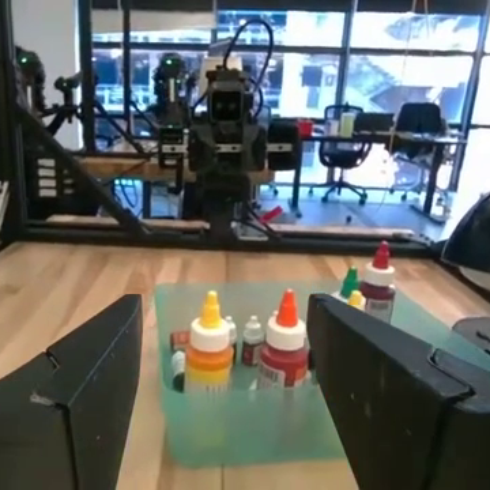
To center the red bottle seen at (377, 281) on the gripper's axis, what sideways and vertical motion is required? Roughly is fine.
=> 17 centimeters right; 13 centimeters down.
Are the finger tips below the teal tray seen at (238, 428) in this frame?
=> No.
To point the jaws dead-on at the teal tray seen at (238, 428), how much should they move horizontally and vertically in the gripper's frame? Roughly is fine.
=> 2 centimeters right; 17 centimeters down.
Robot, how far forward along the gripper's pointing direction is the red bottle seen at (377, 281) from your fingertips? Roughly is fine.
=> Roughly 29 centimeters.
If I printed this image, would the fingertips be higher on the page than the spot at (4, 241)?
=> No.
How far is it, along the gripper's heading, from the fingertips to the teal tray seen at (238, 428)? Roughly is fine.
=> Roughly 14 centimeters.
